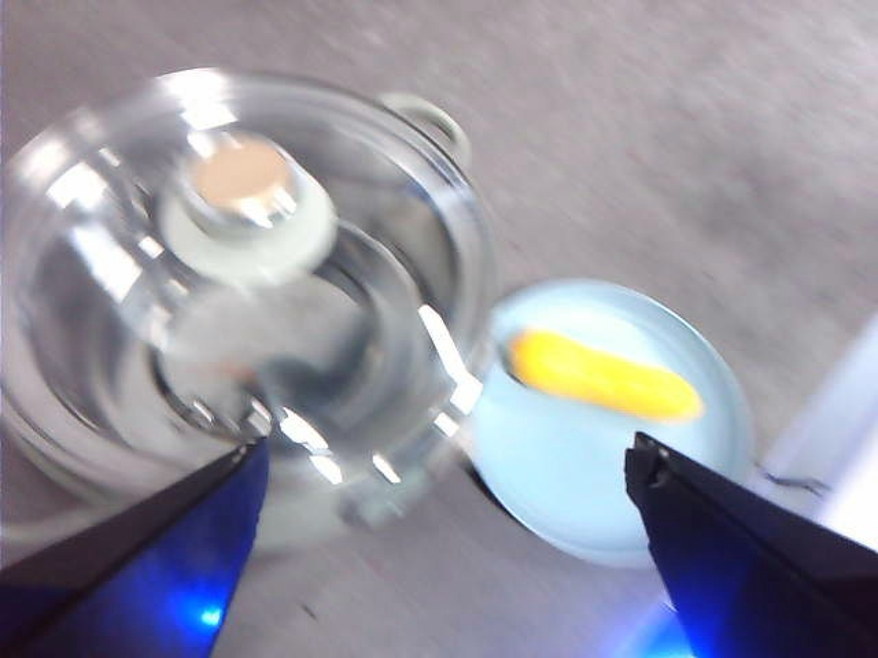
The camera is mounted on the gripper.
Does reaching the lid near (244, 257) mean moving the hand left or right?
left

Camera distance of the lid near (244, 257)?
260 millimeters

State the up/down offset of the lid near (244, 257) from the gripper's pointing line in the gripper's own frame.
up: 9 millimeters

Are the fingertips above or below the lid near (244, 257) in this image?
below

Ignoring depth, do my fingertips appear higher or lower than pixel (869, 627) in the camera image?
higher

